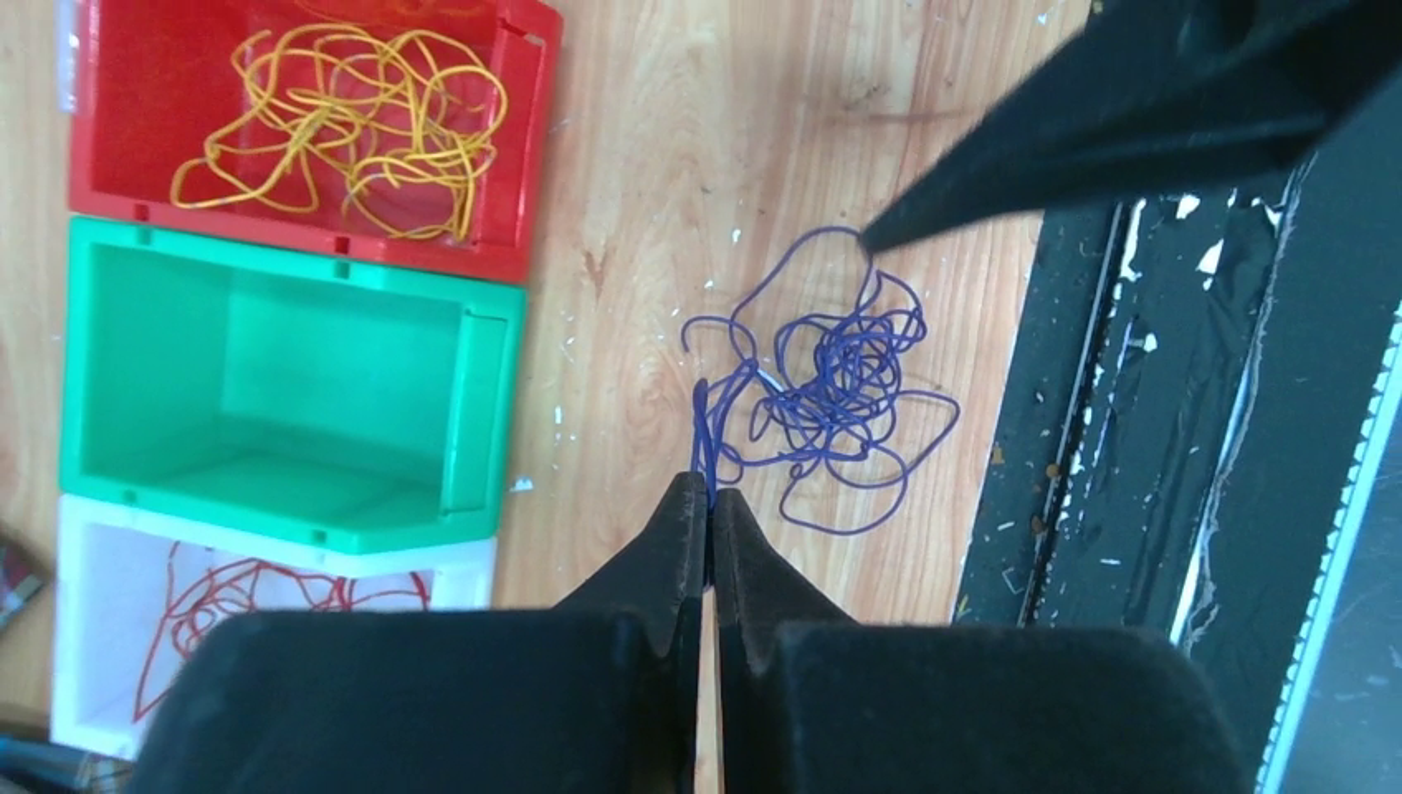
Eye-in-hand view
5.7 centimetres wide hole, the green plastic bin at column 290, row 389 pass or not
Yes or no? No
